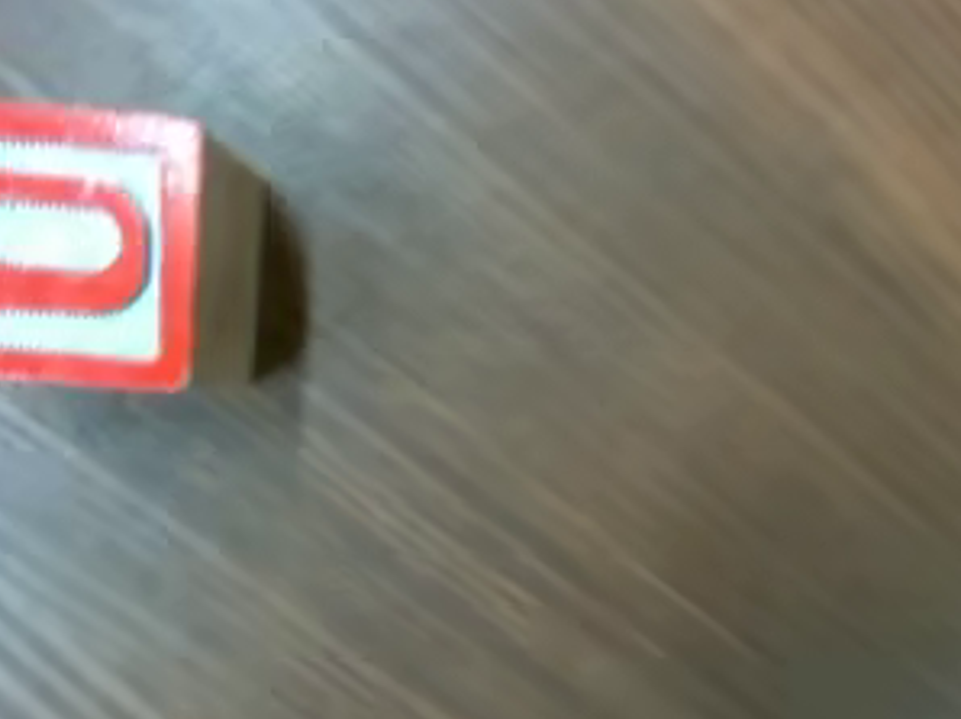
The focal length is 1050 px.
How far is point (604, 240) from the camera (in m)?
0.148
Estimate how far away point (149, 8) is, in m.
0.140
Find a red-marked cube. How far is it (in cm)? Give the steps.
Pixel: (98, 214)
Endpoints: (77, 382), (99, 112)
Span in pixels = √((99 - 77)² + (382 - 112)²) = 271 px
Actual span ≈ 2.9 cm
Distance from the camera = focal length × actual span / span in pixels = 1050 × 2.9 / 271 = 11.2 cm
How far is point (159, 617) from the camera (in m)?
0.152
